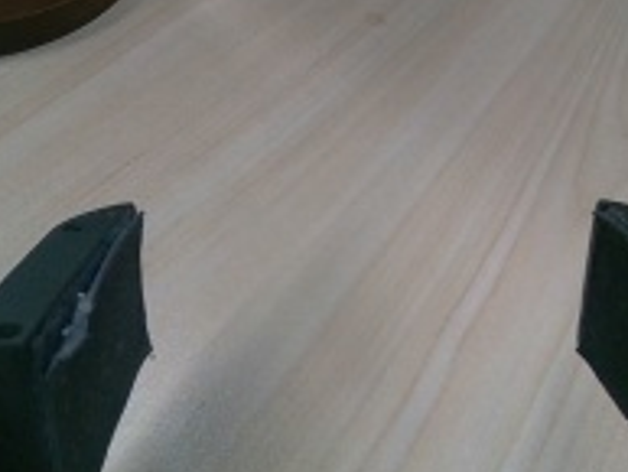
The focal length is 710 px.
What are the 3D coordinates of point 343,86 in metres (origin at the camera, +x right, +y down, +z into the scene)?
(0.008, -0.041, 0.192)

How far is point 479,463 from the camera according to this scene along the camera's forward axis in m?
0.142

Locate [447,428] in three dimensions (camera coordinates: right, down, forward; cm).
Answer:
(2.7, 3.8, 14.4)

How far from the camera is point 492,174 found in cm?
18.8

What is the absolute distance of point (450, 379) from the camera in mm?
151

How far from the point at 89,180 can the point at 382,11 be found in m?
0.108

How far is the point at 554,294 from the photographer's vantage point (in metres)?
0.170

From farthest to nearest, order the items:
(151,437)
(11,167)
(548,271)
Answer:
(548,271) > (11,167) > (151,437)

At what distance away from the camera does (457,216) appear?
17.6 centimetres

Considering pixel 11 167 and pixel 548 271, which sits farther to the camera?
pixel 548 271

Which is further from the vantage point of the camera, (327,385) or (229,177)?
(229,177)

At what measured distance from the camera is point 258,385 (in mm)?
139

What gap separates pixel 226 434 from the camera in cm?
13.3

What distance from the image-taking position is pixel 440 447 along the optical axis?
142mm

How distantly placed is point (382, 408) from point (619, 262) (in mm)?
67

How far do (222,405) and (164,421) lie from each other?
0.011m

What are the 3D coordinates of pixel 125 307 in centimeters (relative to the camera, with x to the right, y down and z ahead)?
(-2.4, 0.9, 9.0)

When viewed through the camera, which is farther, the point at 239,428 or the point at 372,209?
the point at 372,209

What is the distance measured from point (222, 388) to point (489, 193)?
0.288 feet

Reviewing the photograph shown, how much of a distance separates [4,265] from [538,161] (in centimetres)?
13.7

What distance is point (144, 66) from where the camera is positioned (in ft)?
0.582

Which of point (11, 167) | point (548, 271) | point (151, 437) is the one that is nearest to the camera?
point (151, 437)

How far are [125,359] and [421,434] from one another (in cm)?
7.3
